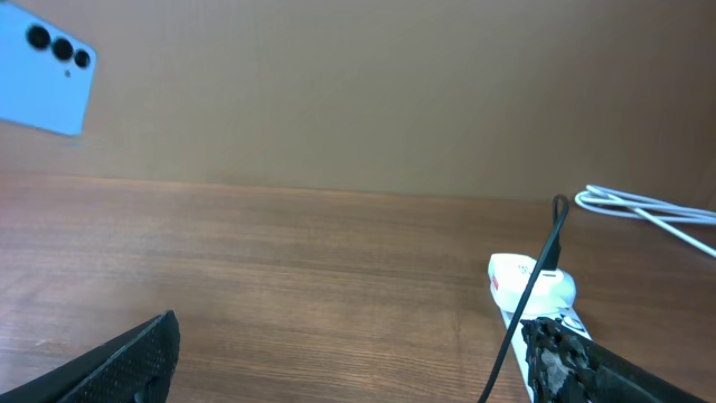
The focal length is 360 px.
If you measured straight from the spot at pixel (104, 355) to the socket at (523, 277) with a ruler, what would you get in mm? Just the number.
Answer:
337
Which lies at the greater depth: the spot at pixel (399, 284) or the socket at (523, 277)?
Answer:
spot at pixel (399, 284)
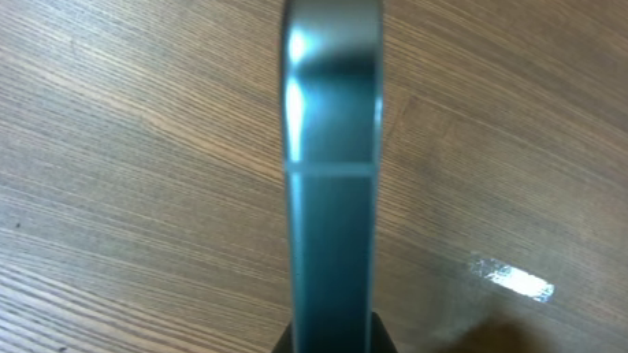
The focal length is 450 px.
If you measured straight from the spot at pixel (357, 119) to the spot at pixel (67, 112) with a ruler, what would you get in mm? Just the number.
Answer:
307
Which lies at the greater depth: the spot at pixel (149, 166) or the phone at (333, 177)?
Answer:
spot at pixel (149, 166)
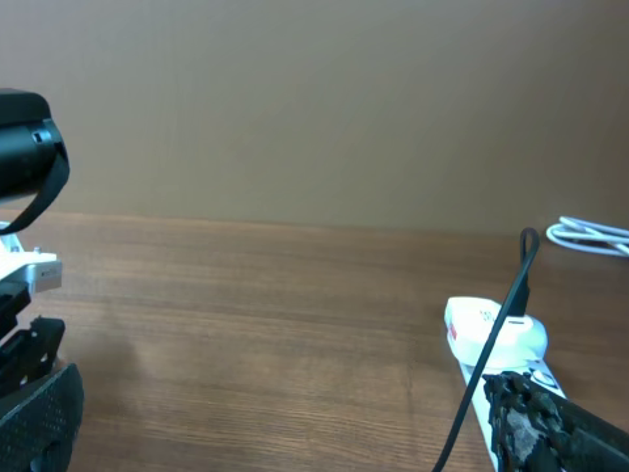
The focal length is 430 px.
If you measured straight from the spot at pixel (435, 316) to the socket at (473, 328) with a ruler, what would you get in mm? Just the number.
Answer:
102
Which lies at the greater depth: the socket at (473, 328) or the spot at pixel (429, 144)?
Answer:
spot at pixel (429, 144)
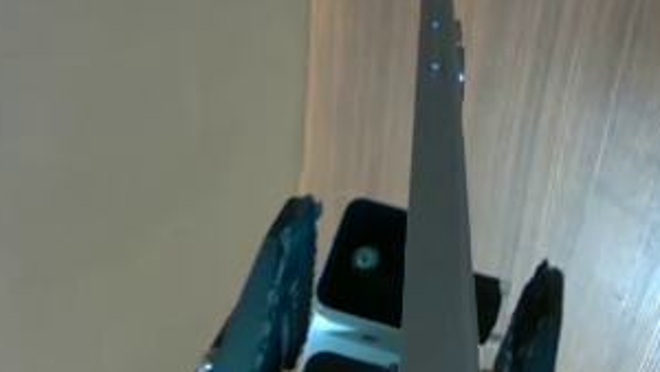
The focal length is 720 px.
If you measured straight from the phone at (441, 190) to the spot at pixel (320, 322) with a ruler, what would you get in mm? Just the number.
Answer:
142
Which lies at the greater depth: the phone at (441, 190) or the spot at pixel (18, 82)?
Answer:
spot at pixel (18, 82)
